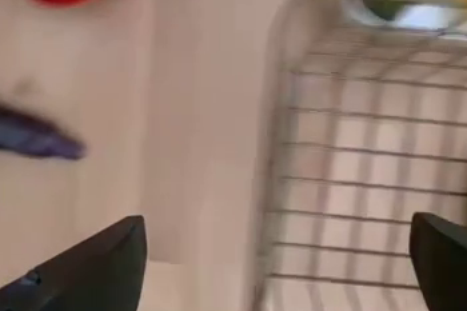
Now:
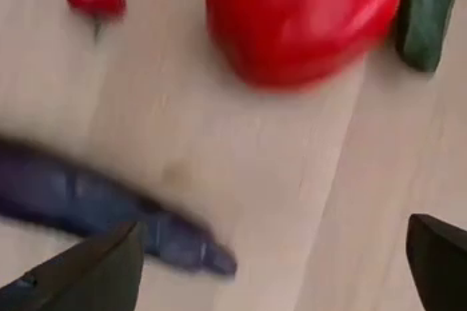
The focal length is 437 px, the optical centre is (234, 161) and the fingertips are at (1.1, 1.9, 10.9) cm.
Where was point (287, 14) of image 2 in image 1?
out of view
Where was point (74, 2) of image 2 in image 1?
out of view
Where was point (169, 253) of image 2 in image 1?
[22, 146]
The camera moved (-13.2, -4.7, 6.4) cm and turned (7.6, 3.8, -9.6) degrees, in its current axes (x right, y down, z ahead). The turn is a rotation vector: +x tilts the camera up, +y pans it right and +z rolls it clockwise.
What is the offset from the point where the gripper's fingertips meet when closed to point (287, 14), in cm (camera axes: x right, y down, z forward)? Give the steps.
Match in image 1: out of view, so can't triangulate
Depth by eye ≈ 18.1 cm
Right of the camera = (x - centre x) * depth / focal length = (287 - 234) * 18.1 / 437 = 2.2 cm
Down from the camera = (y - centre y) * depth / focal length = (14 - 161) * 18.1 / 437 = -6.1 cm
Offset = (right, down, depth) - fingertips = (2.2, -6.1, 18.1) - (1.1, 1.9, 10.9) = (1.1, -8.0, 7.2) cm
If I closed now, would that point be between the fingertips? no
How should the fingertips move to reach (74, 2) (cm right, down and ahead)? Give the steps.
Match in image 1: out of view, so can't triangulate
Depth by eye ≈ 21.9 cm
Right of the camera ≈ -8.1 cm
Down from the camera ≈ -8.1 cm
Offset = (right, down, depth) - fingertips = (-8.1, -8.1, 21.9) - (1.1, 1.9, 10.9) = (-9.2, -10.0, 11.0) cm
If I closed now, would that point be between the fingertips? no
